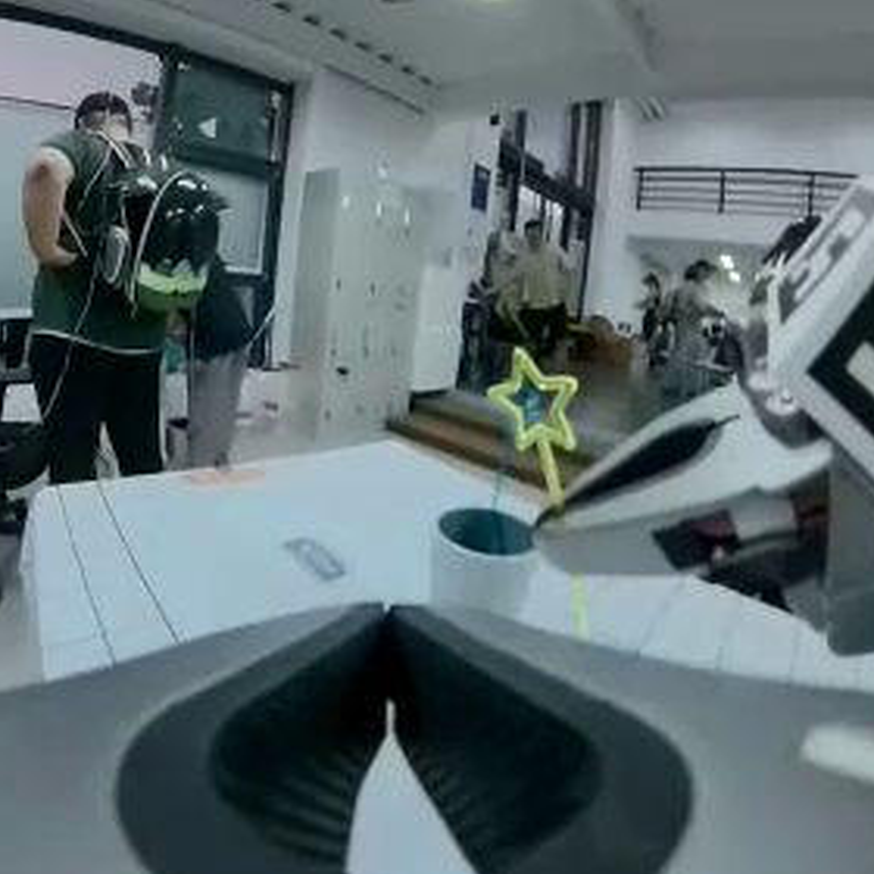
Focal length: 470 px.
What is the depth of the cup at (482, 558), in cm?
31.9
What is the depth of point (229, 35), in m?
2.52
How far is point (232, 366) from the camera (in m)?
2.21
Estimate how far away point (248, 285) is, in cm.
336.9
